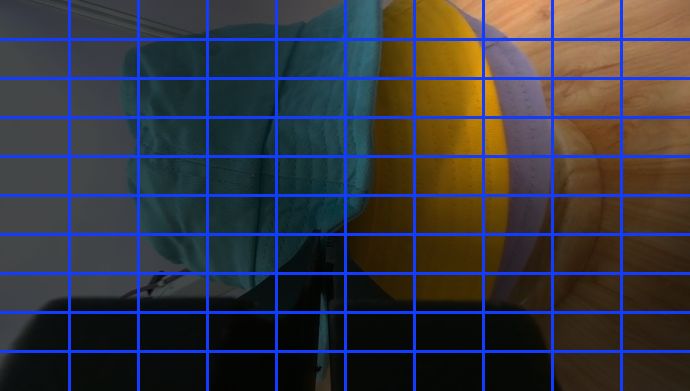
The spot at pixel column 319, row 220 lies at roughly 130 mm from the camera.
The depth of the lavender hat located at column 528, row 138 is 142 mm.
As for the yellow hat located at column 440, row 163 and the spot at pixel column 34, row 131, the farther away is the spot at pixel column 34, row 131.
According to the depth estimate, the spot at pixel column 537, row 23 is 268 mm from the camera.
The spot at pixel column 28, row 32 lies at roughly 804 mm from the camera.
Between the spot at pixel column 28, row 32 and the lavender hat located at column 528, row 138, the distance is 1098 mm.
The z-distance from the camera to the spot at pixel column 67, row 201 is 872 mm.
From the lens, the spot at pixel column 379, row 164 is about 130 mm away.
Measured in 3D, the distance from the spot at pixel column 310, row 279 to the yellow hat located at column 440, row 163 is 67 mm.
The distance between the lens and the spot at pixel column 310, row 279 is 92 mm.
